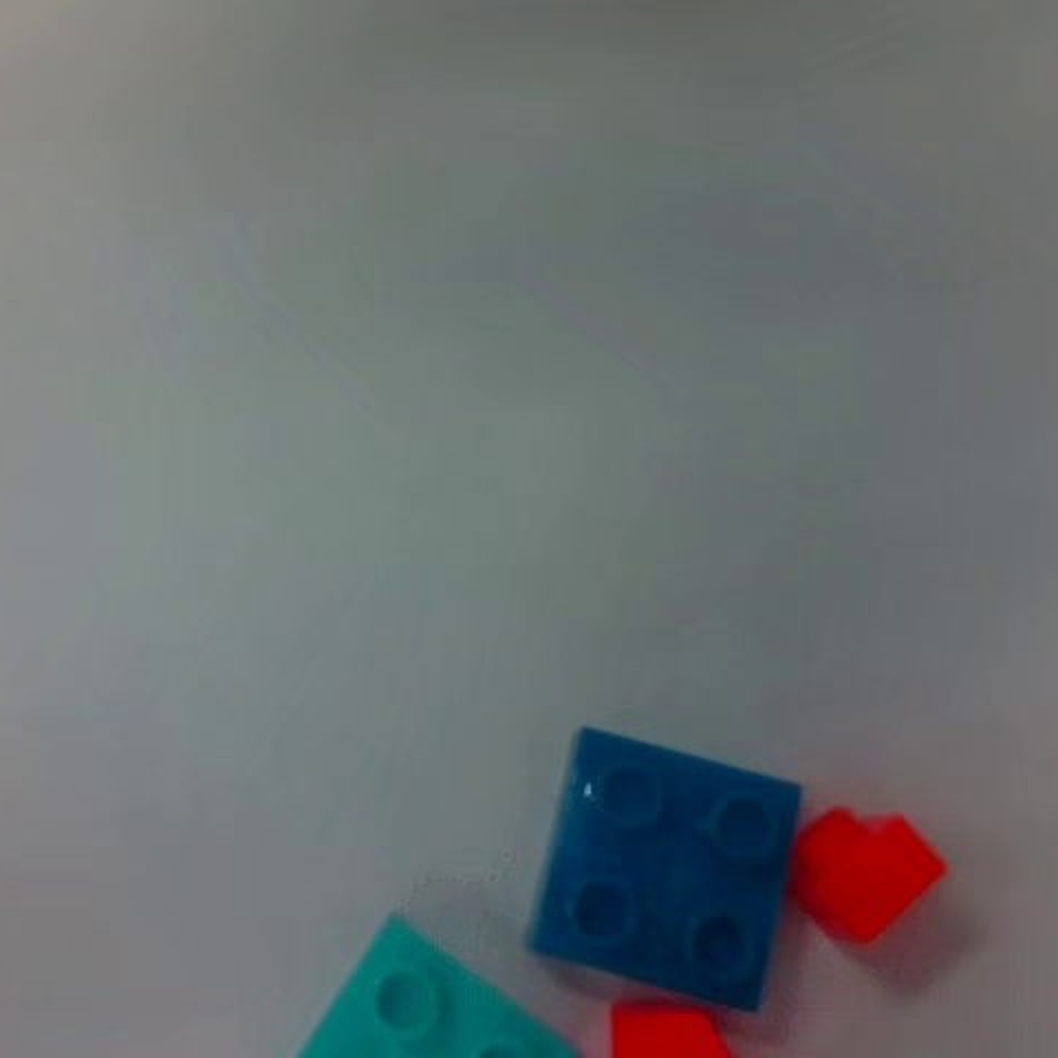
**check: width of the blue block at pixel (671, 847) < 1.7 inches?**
yes

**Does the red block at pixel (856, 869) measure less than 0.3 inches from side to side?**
no

